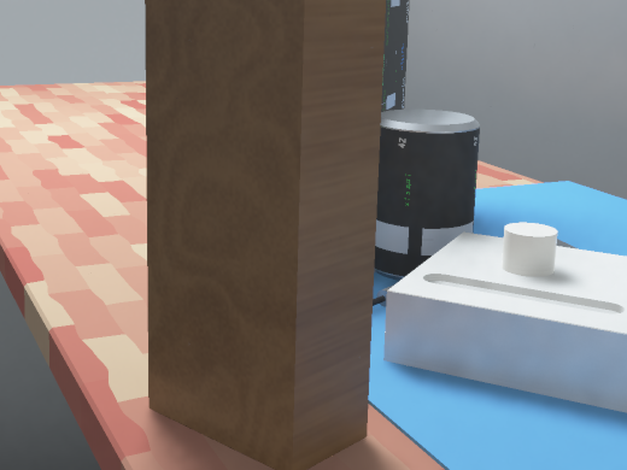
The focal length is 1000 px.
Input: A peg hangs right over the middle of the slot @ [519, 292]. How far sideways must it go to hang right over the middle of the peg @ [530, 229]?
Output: 5 centimeters
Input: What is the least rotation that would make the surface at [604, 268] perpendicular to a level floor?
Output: 90°
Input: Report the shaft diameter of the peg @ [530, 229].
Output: 3 centimeters
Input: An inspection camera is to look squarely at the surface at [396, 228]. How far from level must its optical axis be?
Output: 0°
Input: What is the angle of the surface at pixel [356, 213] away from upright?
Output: 0°
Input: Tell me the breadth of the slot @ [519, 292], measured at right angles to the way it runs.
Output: 2 centimeters
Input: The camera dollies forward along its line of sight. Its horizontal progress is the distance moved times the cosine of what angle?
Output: 16°
